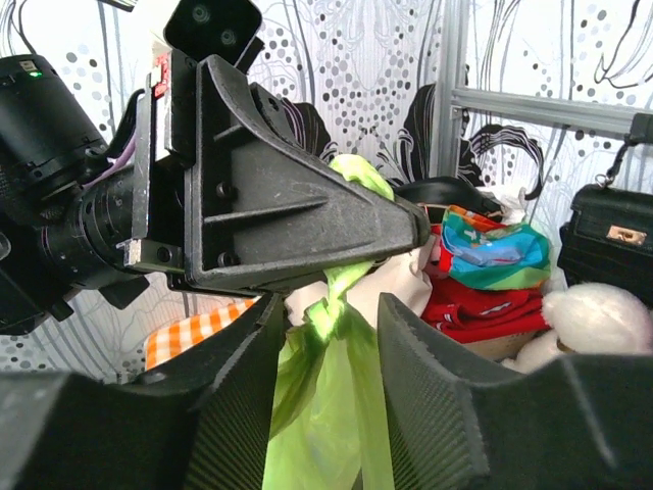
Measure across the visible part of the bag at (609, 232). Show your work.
Actual size ≈ 13.4 cm
Edges: (605, 283), (613, 189)
Size in the image = √((613 − 605)² + (283 − 189)²) = 94 px
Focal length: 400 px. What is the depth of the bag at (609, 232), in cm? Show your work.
Depth = focal length × actual size ÷ size in the image = 400 × 13.4 ÷ 94 = 57.0 cm
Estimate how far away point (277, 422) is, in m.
0.167
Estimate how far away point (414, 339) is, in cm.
9.5
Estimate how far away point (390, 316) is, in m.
0.116
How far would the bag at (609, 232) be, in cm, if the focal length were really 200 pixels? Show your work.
Depth = focal length × actual size ÷ size in the image = 200 × 13.4 ÷ 94 = 28.5 cm
